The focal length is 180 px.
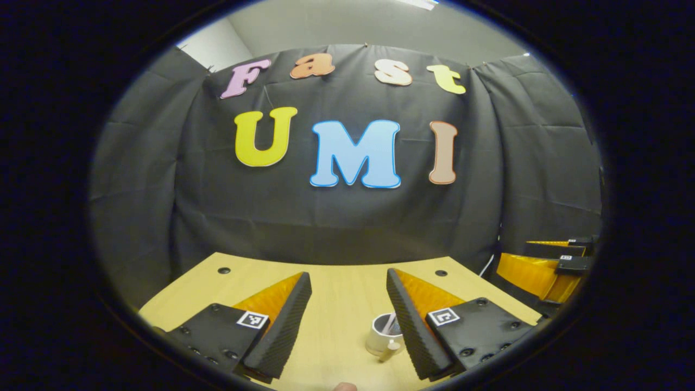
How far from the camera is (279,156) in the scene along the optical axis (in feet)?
2.305

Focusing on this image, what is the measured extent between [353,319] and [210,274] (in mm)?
568

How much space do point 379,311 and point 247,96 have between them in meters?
1.218

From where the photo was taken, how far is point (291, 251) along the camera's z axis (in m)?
0.751

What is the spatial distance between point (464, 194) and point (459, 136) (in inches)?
13.54

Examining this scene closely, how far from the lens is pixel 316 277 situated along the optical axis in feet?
1.988

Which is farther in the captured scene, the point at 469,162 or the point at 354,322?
the point at 469,162

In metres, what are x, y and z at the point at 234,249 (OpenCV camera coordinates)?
(-0.599, 0.299, 0.749)

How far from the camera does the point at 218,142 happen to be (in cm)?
68.0

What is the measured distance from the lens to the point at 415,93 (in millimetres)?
685

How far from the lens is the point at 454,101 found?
0.680 metres

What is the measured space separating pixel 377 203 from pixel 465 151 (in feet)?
1.853

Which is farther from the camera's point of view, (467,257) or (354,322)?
(467,257)

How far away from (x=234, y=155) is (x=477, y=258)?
1463 millimetres

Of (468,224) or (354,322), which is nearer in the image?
(354,322)

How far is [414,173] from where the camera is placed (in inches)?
28.75

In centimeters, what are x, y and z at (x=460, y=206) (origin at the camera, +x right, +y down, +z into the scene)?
(56.7, 3.4, 73.9)

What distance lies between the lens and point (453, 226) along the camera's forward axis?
0.759 meters

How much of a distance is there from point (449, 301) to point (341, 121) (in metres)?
0.787

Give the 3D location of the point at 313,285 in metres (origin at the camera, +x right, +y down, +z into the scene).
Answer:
(-0.124, 0.347, 0.545)

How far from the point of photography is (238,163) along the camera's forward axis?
700 mm
